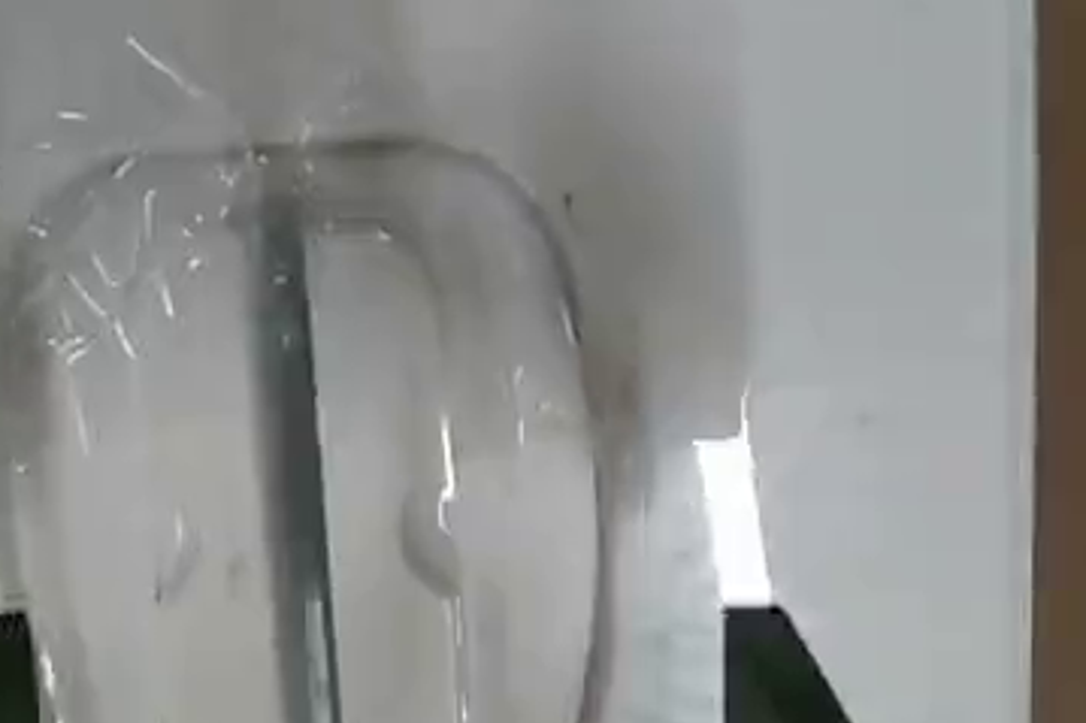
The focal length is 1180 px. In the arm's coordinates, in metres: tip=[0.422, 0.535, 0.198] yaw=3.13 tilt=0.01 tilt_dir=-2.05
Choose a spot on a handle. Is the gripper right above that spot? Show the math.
Handle: pixel (291, 521)
Where the gripper would land: (398, 549)
Offset right in the picture ≈ -0.016 m
Offset up in the picture ≈ 0.004 m
Picture right, in the arm's axes = (cos(yaw), sin(yaw)) = (cos(3.13), sin(3.13)) = (-1.000, 0.012)
Picture up, in the arm's axes = (-sin(yaw), cos(yaw)) = (-0.012, -1.000)
Move = offset right × picture right + offset up × picture up = -0.016 × (-1.000, 0.012) + 0.004 × (-0.012, -1.000) = (0.016, -0.004) m
New position = tip + move = (0.422, 0.535) + (0.016, -0.004) = (0.438, 0.531) m
Length of the move = √(0.016² + (-0.004)²) = 0.016 m
Lined up (within 0.02 m)? 0.016 < 0.02, so yes
